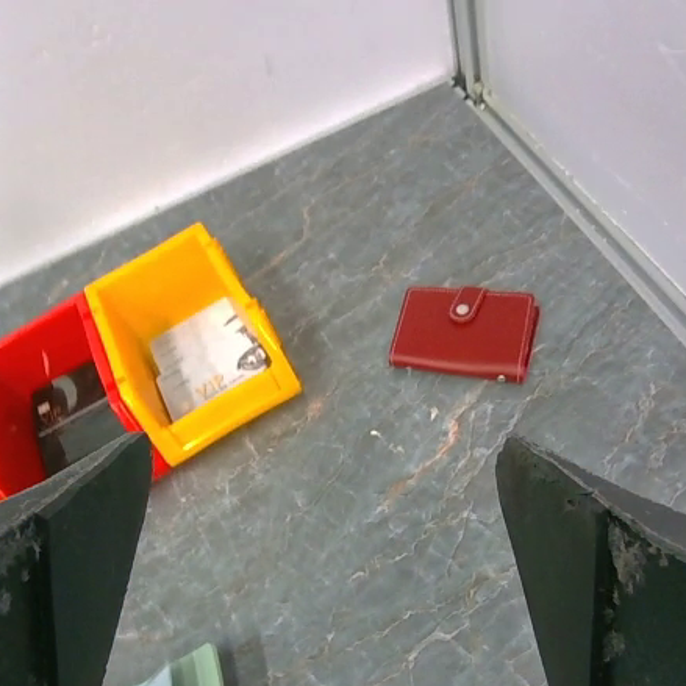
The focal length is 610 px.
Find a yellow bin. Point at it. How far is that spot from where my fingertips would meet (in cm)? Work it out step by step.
Where the fingertips would meet: at (321, 449), depth ≈ 14.9 cm
Yellow bin: at (185, 274), depth ≈ 55.0 cm
Forward = object depth - fingertip depth = 55.0 - 14.9 = 40.1 cm
Right of the fingertips ≈ -12.8 cm
Down from the fingertips ≈ -11.0 cm
Straight-line distance = √(forward² + right² + down²) = √(40.1² + (-12.8)² + (-11.0)²) = 43.5 cm
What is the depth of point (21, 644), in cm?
8.8
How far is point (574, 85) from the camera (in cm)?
52.0
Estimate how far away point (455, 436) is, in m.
0.453
